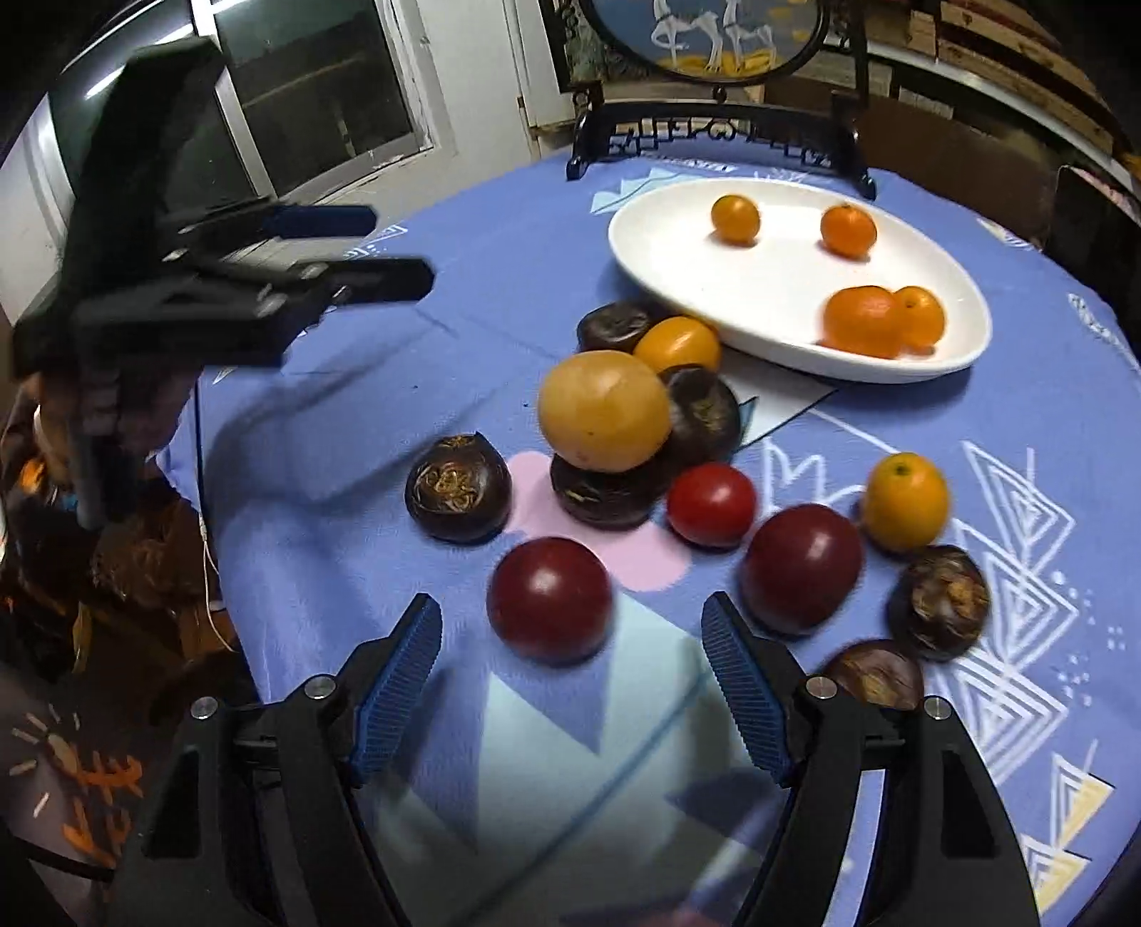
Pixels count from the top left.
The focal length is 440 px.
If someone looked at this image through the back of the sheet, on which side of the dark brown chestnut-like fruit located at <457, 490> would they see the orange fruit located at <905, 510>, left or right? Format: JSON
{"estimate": "left"}
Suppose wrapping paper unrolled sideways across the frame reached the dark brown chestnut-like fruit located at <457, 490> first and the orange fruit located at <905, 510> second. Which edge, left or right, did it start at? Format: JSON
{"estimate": "left"}
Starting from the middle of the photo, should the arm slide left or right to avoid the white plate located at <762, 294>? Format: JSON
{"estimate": "left"}
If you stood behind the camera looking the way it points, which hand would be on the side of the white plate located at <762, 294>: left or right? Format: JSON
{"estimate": "right"}
